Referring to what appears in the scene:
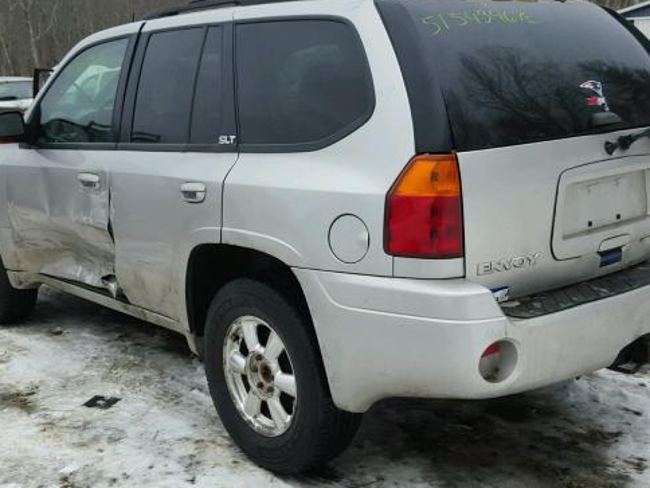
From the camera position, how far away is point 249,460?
3.41 meters

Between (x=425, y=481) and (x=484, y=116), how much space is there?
58.2 inches

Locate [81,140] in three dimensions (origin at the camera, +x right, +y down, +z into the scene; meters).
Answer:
(-1.30, -0.55, 4.23)

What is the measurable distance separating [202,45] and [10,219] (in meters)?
1.97

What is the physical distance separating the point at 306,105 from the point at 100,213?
4.88ft

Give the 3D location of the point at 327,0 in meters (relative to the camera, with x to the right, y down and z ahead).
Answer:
(0.01, -0.94, 3.07)

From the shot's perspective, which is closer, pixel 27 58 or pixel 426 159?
pixel 426 159

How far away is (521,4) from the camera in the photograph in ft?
10.5

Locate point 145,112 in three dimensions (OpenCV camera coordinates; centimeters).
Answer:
(-86, -63, 381)

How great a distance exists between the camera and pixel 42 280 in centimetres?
479

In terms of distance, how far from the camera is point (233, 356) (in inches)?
132

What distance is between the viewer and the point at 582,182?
9.70ft

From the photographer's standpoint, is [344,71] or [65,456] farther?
[65,456]

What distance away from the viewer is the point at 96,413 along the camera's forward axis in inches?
155

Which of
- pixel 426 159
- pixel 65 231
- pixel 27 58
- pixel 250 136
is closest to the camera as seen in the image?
pixel 426 159

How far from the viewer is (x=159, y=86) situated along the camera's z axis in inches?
148

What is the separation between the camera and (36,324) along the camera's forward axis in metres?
5.36

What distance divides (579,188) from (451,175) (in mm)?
623

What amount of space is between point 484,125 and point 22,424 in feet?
8.53

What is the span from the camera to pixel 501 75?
2.85 m

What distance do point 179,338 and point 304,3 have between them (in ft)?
8.50

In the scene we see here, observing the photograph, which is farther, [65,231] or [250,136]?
[65,231]

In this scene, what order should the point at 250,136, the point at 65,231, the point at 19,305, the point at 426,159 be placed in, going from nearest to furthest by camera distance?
the point at 426,159, the point at 250,136, the point at 65,231, the point at 19,305
